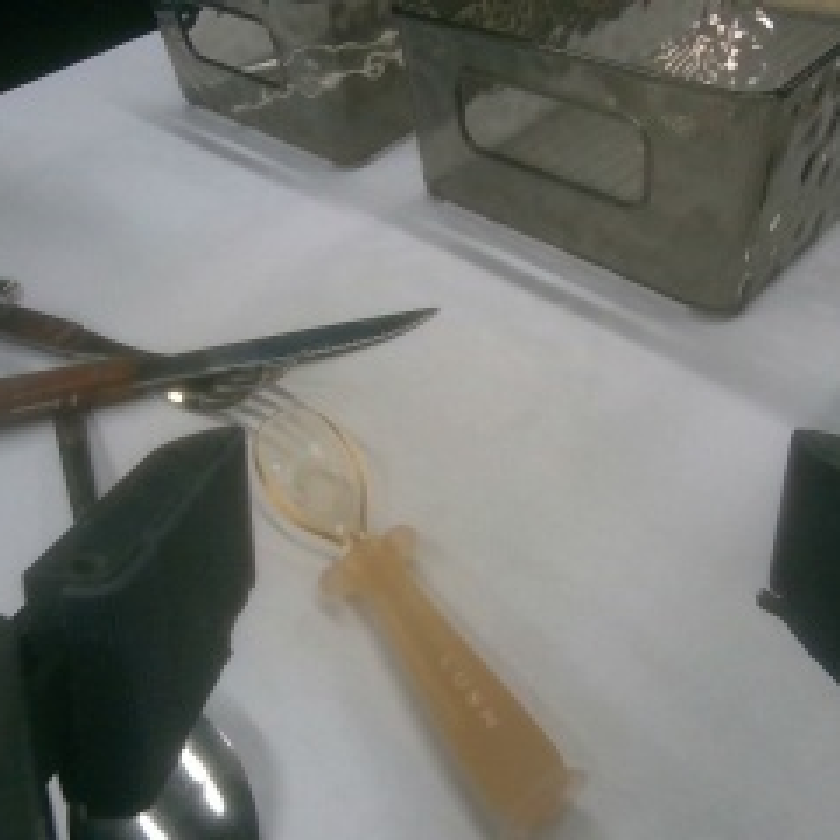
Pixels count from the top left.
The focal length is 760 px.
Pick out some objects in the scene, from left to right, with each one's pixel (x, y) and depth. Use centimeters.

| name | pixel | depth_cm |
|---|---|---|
| metal spoon | [313, 477] | 22.8 |
| gray translucent plastic bin | [327, 78] | 32.6 |
| beige plastic handled tool | [509, 761] | 15.4 |

